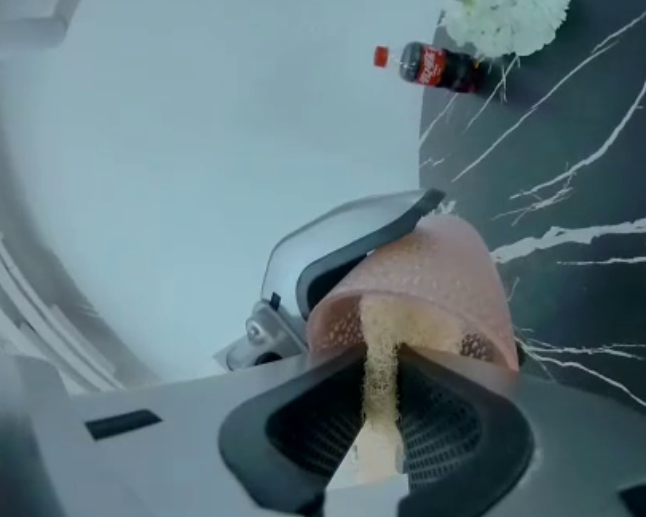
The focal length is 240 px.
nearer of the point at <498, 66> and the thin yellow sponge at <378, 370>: The thin yellow sponge at <378, 370>.
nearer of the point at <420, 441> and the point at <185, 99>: The point at <420, 441>.
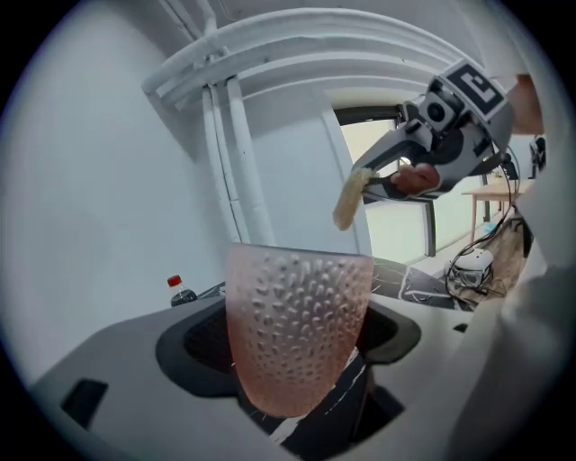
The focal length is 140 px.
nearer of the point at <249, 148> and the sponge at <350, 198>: The sponge at <350, 198>.
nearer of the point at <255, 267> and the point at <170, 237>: The point at <255, 267>.
